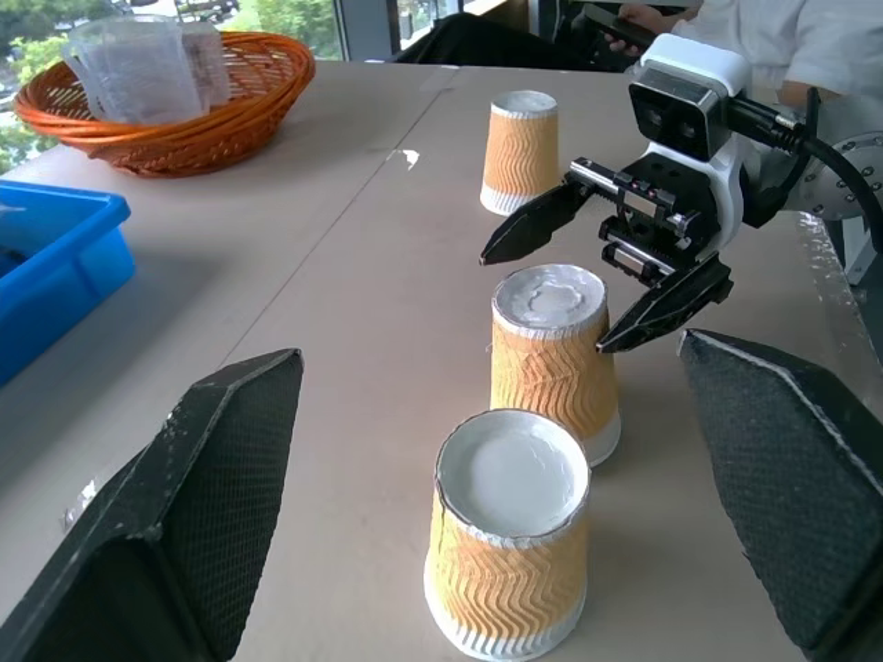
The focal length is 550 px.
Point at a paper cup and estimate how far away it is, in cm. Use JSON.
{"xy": [504, 578], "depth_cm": 19.0}
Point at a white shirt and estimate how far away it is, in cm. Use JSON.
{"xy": [814, 42], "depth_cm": 79.7}
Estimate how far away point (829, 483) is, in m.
0.06
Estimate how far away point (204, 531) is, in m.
0.06
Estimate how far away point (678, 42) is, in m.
0.23
